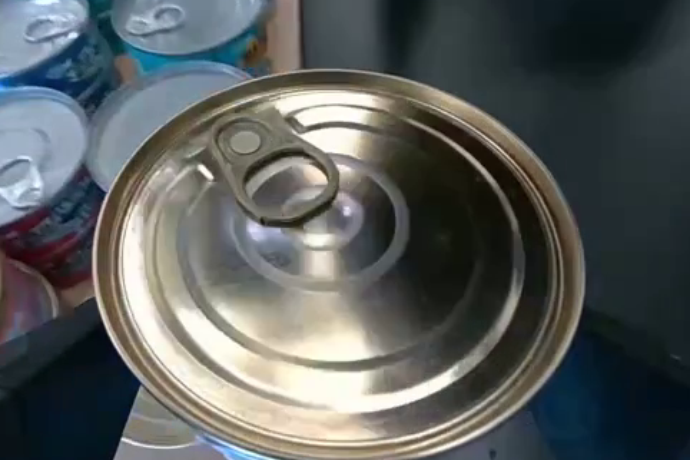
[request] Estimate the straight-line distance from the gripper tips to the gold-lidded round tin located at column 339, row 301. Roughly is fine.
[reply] The straight-line distance between the gripper tips and the gold-lidded round tin located at column 339, row 301 is 1 in.
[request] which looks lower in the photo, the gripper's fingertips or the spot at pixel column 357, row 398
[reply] In the photo, the spot at pixel column 357, row 398 appears lower than the gripper's fingertips.
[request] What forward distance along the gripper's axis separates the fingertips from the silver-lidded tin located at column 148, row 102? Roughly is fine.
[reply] In the pointing direction, the distance still to close between the jaws and the silver-lidded tin located at column 148, row 102 is 5 in.
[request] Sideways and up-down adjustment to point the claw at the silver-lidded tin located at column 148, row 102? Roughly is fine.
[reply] The horizontal and vertical correction to target the silver-lidded tin located at column 148, row 102 is 3 in to the left and 1 in up.
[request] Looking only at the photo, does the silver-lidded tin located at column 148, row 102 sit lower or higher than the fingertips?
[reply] In the photo, the silver-lidded tin located at column 148, row 102 appears higher than the fingertips.
